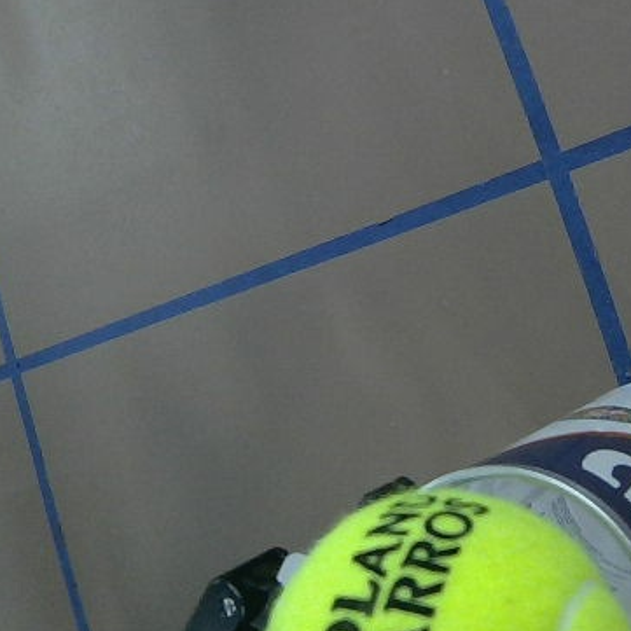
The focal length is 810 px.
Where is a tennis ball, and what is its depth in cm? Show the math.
Pixel: (448, 577)
Opposite edges: (292, 577), (600, 577)
Size in pixels = 600 - 292 = 308 px
True size ≈ 5.5 cm
Depth = focal length · true size / size in pixels = 810 · 5.5 / 308 = 14.5 cm
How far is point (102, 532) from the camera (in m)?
0.530
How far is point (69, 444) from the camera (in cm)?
53.9
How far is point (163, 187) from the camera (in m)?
0.492
